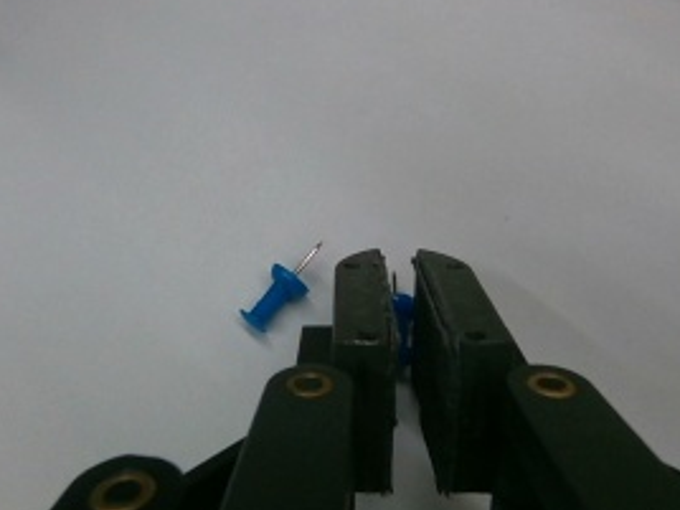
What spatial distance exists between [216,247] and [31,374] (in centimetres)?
4.5

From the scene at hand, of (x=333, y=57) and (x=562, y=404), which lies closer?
(x=562, y=404)

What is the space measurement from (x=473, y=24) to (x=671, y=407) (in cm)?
10.9

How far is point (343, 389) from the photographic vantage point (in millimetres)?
65

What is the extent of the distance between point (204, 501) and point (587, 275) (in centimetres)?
9.0

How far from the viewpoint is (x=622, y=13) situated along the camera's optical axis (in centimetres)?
15.3

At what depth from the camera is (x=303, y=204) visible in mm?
127

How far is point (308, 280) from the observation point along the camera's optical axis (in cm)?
11.8

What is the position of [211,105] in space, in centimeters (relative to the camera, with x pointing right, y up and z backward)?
(-3.3, 3.8, -14.2)

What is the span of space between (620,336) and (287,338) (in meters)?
0.067

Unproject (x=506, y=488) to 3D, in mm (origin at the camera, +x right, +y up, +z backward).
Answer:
(22, -31, -71)

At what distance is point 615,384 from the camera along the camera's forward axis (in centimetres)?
10.5

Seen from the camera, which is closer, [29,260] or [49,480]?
[49,480]

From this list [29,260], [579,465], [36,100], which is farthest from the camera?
[36,100]

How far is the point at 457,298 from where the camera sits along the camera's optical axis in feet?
0.264

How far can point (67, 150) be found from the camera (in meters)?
0.137

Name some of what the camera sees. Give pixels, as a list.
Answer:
- small blue pushpin (399, 323)

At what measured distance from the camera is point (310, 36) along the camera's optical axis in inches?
6.00
